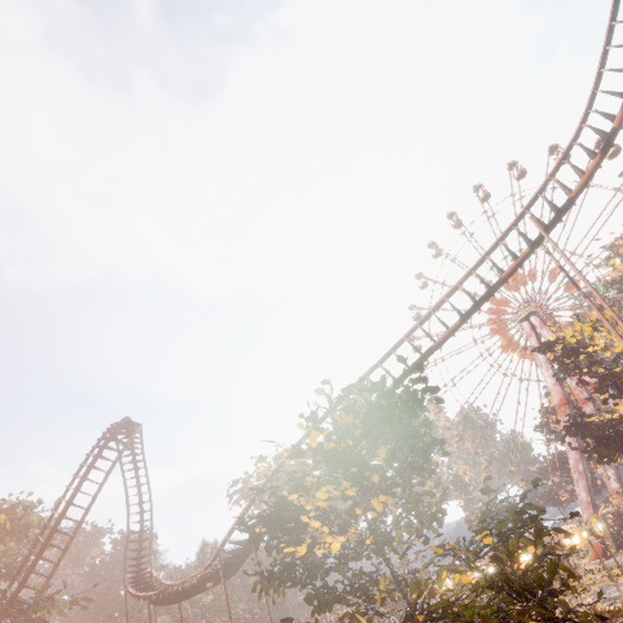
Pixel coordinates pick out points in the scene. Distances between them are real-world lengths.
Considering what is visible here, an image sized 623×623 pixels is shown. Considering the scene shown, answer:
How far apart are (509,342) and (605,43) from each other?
144 ft

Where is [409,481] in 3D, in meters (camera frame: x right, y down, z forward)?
(1.67, 2.92, 6.85)

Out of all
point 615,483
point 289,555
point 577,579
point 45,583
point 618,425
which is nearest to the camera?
point 577,579

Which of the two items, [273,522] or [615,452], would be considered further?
[615,452]

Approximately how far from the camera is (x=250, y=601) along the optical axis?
75584 mm

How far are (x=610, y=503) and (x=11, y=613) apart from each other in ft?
283

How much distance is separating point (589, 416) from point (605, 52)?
27.1m

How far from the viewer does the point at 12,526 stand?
99.4ft

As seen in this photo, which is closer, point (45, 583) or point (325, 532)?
point (325, 532)

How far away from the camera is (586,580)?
34.7m

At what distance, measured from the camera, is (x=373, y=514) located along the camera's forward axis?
596cm

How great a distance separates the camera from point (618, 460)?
33830 millimetres

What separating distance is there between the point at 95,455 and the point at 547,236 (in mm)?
31481

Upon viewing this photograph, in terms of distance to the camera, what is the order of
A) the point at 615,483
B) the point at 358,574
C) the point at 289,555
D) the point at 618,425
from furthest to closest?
the point at 615,483
the point at 618,425
the point at 289,555
the point at 358,574

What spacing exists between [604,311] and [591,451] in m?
12.0

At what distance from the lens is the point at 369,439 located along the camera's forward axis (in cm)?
652

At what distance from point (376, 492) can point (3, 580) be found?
36.8 meters

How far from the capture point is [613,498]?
150 feet

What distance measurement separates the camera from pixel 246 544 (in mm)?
20788

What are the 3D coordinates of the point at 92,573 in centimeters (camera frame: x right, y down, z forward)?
(-4006, 4817, 7201)

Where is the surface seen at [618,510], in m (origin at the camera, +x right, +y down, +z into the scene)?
(32.50, 21.35, 42.51)

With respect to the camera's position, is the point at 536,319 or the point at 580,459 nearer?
the point at 580,459

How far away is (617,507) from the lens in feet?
152
